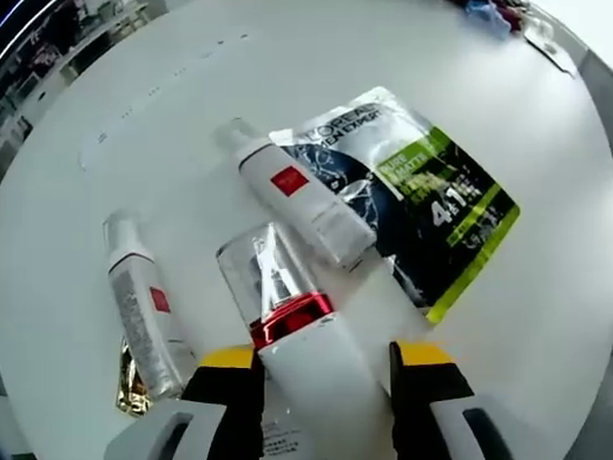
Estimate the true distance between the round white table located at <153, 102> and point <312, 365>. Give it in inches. 11.8 in
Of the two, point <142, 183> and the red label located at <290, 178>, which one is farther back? Point <142, 183>
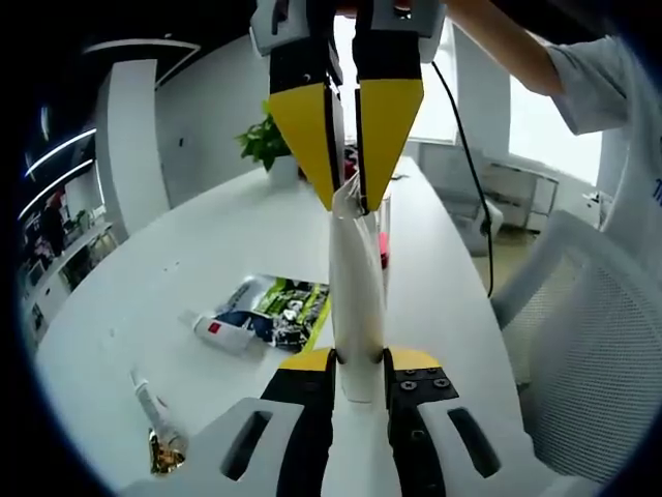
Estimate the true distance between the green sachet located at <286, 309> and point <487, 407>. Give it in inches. 10.2 in
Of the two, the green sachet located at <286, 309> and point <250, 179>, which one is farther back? Point <250, 179>
